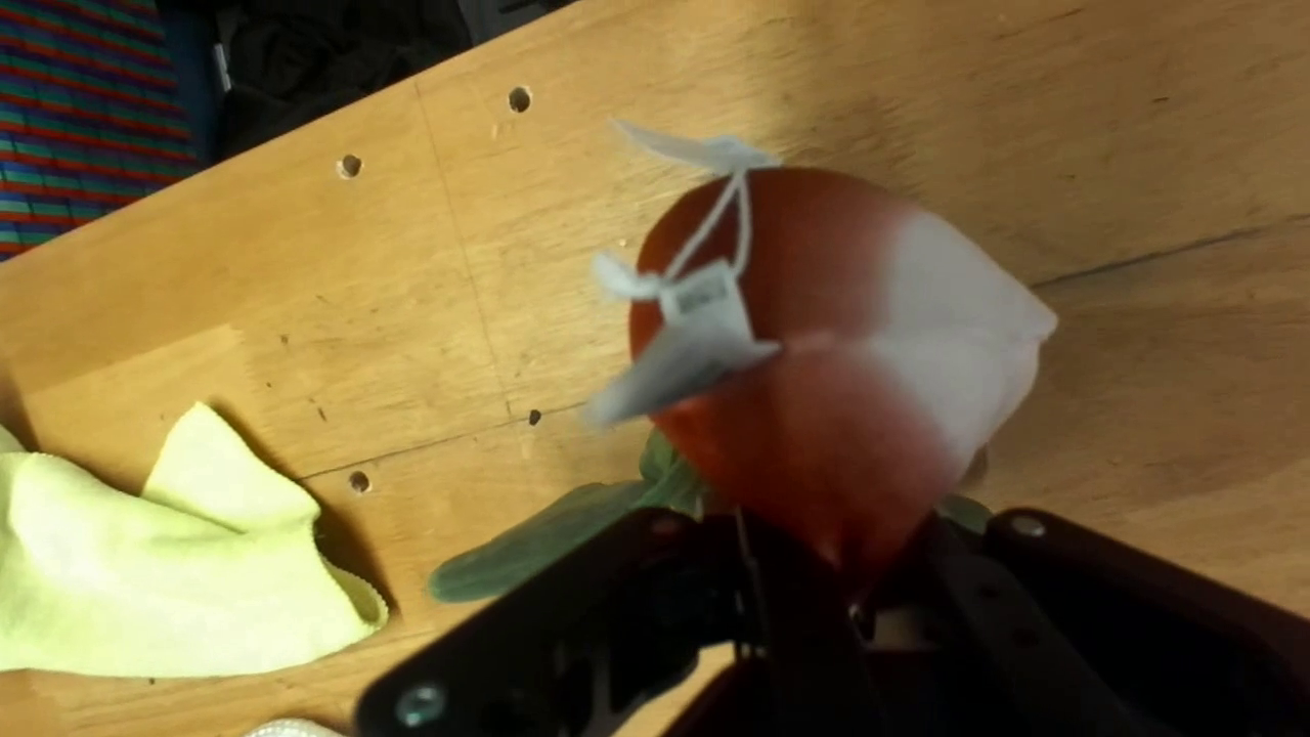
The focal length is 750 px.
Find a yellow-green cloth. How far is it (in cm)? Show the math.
Pixel: (170, 581)
Endpoints: (193, 407), (193, 676)
Apparent size = 676 − 407 = 269 px
Actual size ≈ 12.1 cm
Distance from the camera = focal length × actual size ÷ apparent size = 750 × 12.1 ÷ 269 = 33.7 cm
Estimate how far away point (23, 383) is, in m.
0.381
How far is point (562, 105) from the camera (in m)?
0.280
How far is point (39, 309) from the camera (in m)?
0.372
